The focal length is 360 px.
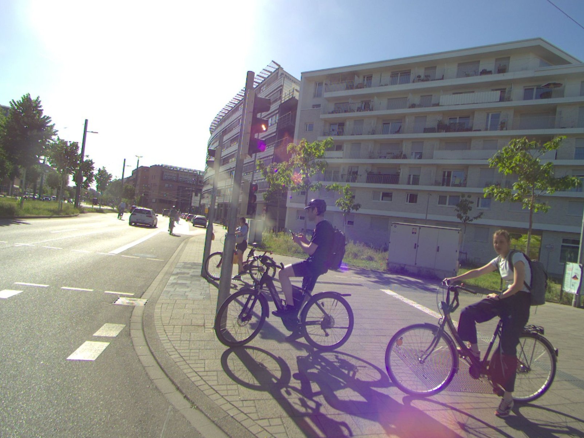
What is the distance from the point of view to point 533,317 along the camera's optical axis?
335 centimetres

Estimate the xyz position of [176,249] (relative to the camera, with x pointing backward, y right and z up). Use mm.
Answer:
(-15223, -4809, -1252)

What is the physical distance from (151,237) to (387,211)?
91.7ft

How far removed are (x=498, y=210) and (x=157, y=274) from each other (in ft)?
115

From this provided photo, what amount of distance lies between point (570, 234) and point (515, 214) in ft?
15.4

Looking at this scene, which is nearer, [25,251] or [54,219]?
[25,251]

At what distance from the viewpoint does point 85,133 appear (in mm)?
40273

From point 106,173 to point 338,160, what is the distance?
33.9m

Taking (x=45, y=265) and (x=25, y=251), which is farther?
(x=25, y=251)

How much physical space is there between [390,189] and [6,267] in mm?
37901

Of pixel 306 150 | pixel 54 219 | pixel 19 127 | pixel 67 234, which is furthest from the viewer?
pixel 54 219

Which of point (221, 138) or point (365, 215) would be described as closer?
point (221, 138)

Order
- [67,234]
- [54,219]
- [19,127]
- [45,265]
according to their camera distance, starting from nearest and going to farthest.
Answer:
[45,265], [67,234], [19,127], [54,219]

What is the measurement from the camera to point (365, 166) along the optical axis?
43.0 m

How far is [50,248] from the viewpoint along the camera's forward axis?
1079 cm

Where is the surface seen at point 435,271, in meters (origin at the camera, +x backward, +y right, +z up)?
(-13.09, 5.31, -1.87)

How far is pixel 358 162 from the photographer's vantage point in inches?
1684

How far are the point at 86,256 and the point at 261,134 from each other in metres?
7.77

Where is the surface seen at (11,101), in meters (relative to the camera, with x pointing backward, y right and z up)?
(-20.89, -15.64, 6.32)

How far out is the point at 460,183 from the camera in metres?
37.3

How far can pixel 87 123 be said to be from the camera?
4033cm

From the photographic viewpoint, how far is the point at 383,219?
4184 cm

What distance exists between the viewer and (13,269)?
7.32 metres
